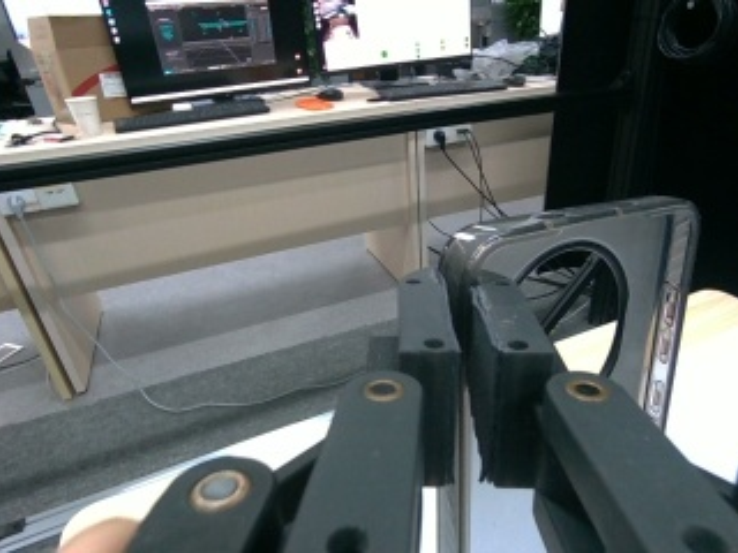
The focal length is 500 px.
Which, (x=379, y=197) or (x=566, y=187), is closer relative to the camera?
(x=566, y=187)

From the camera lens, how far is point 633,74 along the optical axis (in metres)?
1.249

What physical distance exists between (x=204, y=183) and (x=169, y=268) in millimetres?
296

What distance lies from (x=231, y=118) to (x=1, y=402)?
3.812 ft

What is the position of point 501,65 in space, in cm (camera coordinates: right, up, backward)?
(51.3, 81.4, -188.8)

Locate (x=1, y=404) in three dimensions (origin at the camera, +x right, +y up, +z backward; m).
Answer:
(-1.145, -0.401, -1.660)

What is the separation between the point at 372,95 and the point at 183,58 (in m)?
0.622

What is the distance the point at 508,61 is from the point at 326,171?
2.872ft

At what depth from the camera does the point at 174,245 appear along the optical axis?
157.6 cm

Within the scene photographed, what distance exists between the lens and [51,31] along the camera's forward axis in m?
1.507

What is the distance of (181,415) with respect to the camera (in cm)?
152.8

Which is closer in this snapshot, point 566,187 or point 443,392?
point 443,392

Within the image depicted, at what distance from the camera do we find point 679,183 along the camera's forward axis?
1.271 metres

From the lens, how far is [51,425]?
61.02 inches

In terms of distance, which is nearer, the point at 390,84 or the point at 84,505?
the point at 84,505

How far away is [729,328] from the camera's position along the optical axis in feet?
1.871

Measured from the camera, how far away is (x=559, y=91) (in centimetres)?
130.8

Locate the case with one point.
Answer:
(605, 300)
